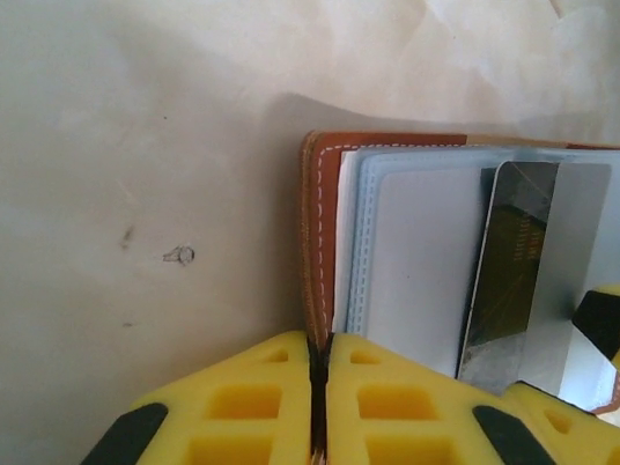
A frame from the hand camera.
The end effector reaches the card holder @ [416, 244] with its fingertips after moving 22 millimetres to the right, 16 millimetres up and 18 millimetres forward.
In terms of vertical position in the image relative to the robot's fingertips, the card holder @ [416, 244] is further up.
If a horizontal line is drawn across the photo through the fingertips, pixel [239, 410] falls below it.
